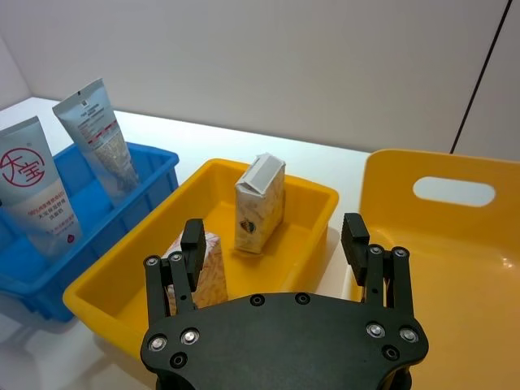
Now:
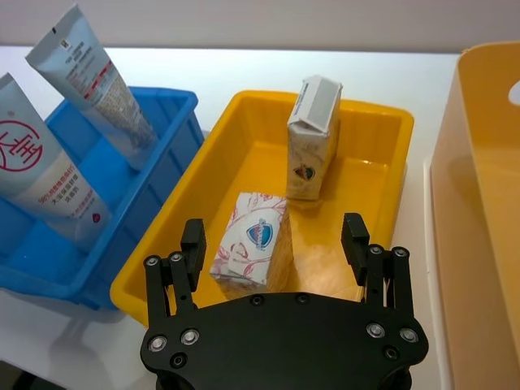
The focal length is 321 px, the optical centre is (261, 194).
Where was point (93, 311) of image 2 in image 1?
[43, 321]
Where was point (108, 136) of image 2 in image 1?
[99, 176]
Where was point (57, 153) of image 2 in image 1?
[54, 179]
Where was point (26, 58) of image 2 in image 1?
[53, 108]
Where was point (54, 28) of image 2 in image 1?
[79, 91]
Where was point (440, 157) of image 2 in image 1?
hidden
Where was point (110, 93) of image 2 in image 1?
[109, 143]
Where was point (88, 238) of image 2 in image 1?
[58, 255]
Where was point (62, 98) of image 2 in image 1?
[72, 142]
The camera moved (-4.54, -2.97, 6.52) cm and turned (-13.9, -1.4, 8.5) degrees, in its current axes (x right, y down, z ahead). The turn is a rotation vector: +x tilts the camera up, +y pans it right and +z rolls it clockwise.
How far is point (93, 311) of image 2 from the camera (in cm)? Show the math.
Match in image 1: (43, 321)
Lens distortion: small
Without the rotation = (43, 321) rotated by (13.9, 1.4, -8.5) degrees = (83, 263)
Shift in y = 263 - 311 = -48 px
Pixels from centre = 263 - 194 = 69 px
Depth = (focal length * move down - pixels from centre * move ahead) / shift = (321 * (-2.97) - 69 * 6.52) / (-48) = (-953.37 - 449.88) / (-48) = -1403.25 / (-48) = 29.2 cm
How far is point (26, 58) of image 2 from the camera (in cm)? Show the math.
Match in image 1: (53, 108)
Lens distortion: small
Without the rotation = (53, 108) rotated by (13.9, 1.4, -8.5) degrees = (29, 55)
Shift in x = 29 - 26 = 3 px, too small to triangulate
Depth ≈ 20.6 cm
